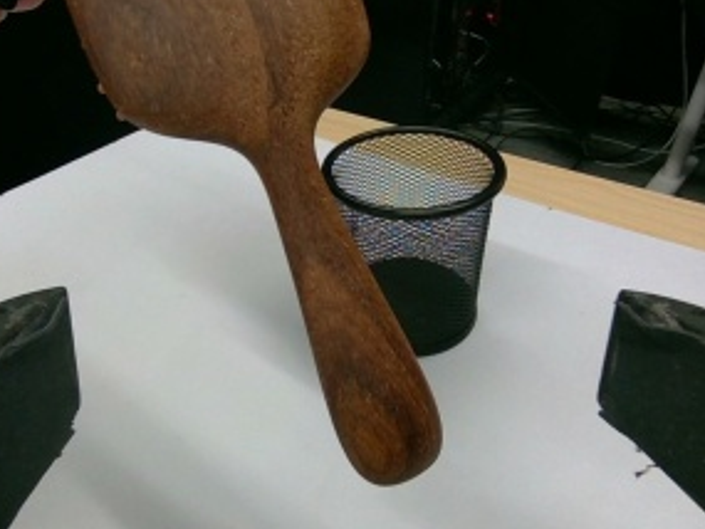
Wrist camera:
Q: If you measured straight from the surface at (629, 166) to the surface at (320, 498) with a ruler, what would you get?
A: Best guess: 1.75 m.
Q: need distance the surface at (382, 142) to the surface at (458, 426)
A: Looks like 0.15 m.
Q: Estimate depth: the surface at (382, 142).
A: I'd estimate 0.30 m.
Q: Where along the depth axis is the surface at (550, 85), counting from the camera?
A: 1.80 m, roughly.
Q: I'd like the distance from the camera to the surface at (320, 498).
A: The camera is 0.24 m from the surface at (320, 498).
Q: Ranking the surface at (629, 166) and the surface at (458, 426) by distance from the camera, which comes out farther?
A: The surface at (629, 166) lies farther out.
